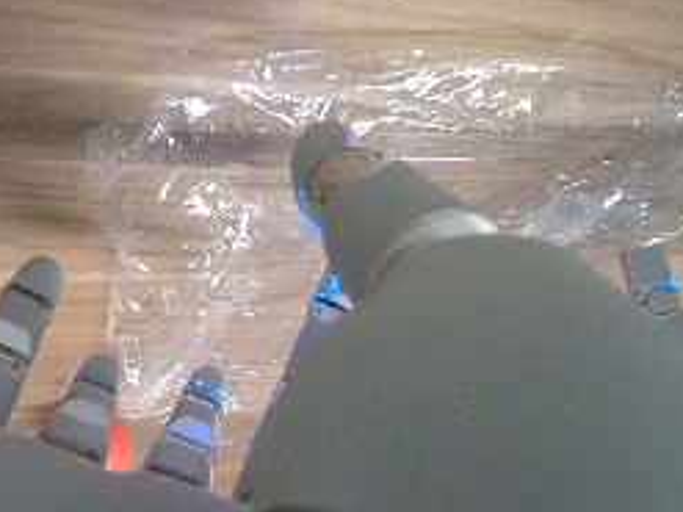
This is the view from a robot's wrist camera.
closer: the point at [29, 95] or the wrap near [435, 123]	point at [29, 95]
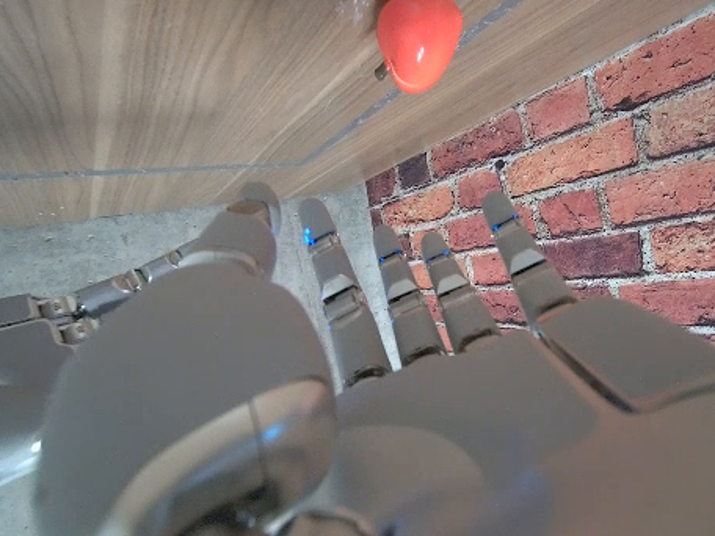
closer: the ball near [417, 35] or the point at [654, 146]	ball near [417, 35]
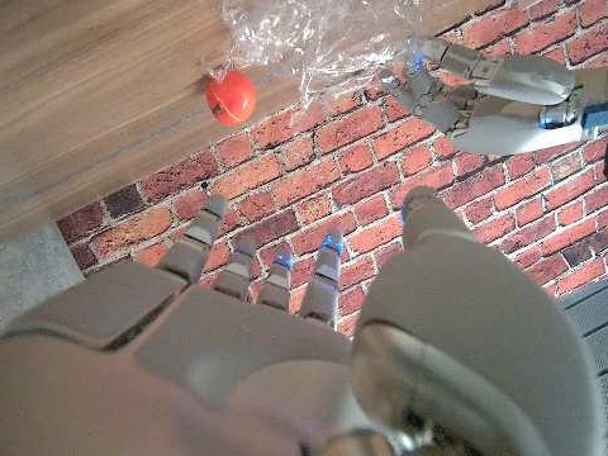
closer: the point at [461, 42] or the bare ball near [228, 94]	bare ball near [228, 94]
